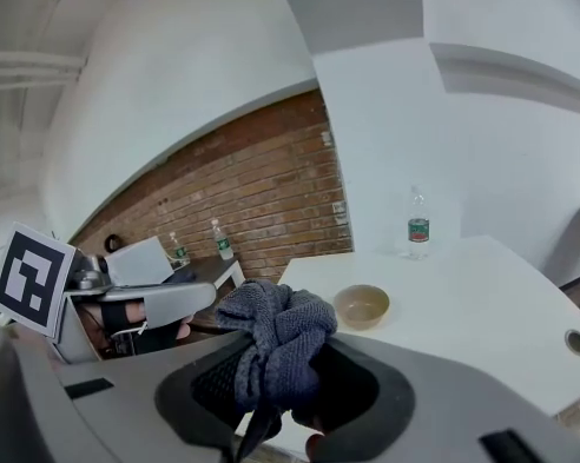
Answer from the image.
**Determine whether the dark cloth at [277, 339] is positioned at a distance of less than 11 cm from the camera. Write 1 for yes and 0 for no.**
1

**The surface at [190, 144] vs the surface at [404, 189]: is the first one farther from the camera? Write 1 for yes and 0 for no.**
1

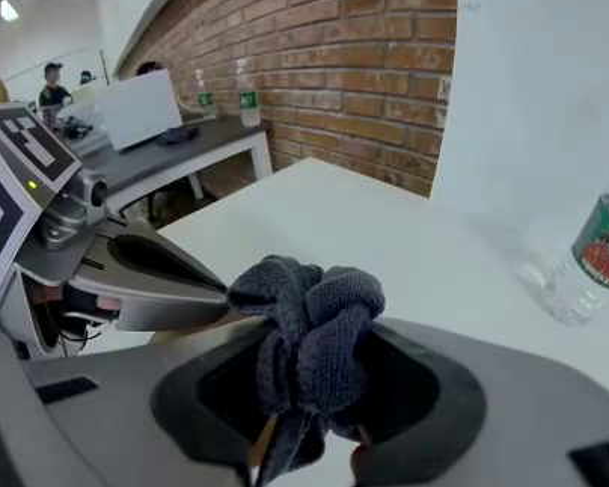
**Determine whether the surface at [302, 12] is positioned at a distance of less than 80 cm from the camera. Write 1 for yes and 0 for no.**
1

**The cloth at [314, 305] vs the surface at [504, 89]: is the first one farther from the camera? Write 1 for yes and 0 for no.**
0

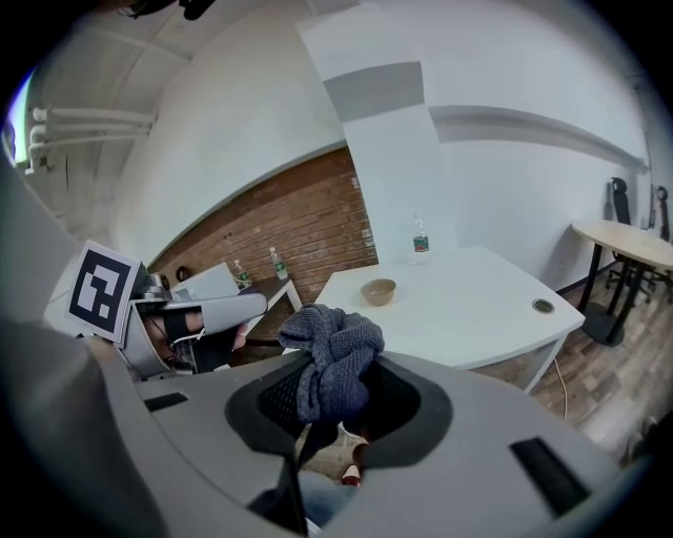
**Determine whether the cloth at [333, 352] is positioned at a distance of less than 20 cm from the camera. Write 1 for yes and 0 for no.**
1

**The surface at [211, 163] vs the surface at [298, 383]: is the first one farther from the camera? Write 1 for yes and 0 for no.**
1

